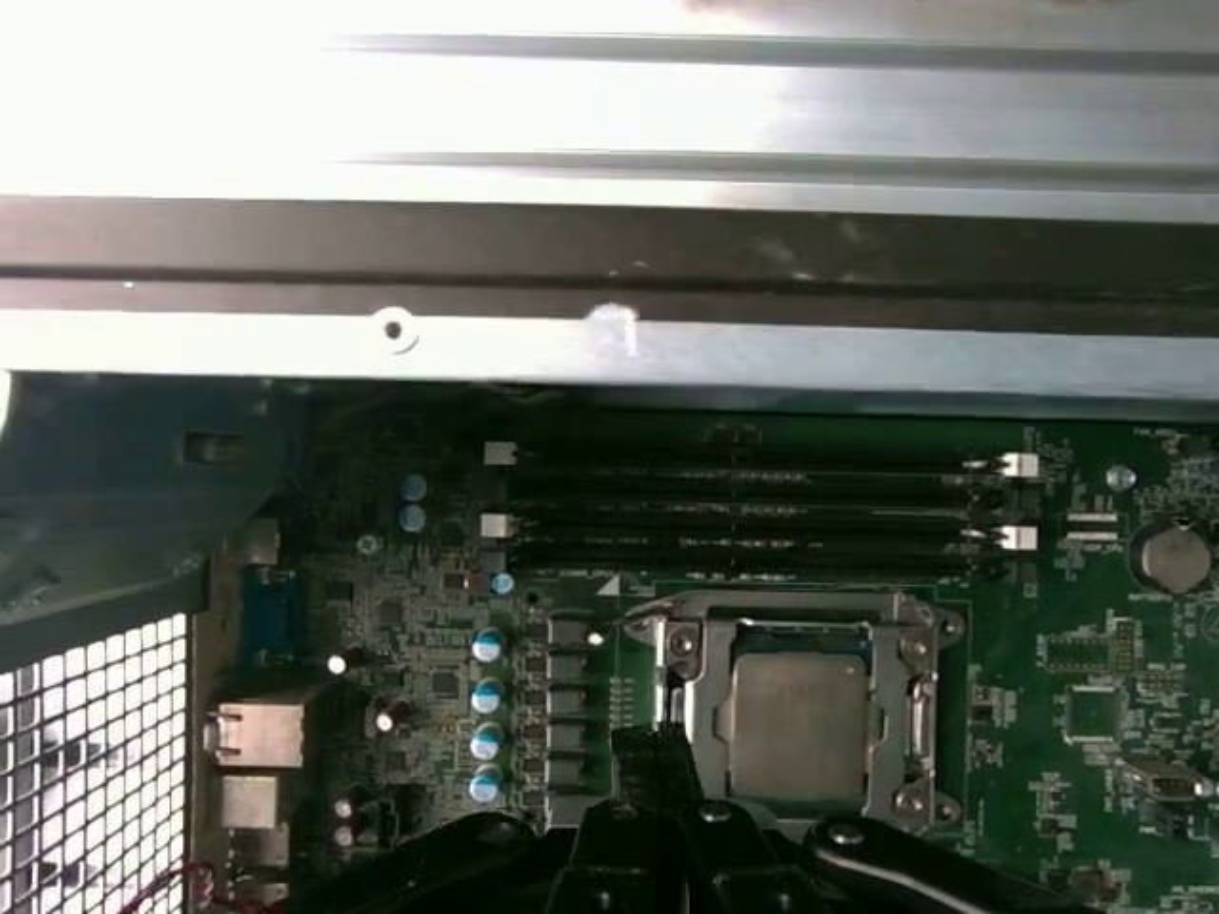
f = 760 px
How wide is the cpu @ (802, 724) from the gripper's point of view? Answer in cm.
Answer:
Around 4.0 cm across.
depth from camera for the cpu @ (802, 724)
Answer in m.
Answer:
Roughly 0.220 m.
